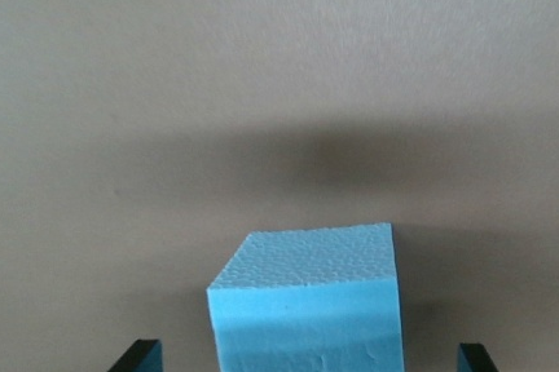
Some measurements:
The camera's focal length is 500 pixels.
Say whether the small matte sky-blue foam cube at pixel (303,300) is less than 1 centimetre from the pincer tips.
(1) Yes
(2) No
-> (2)
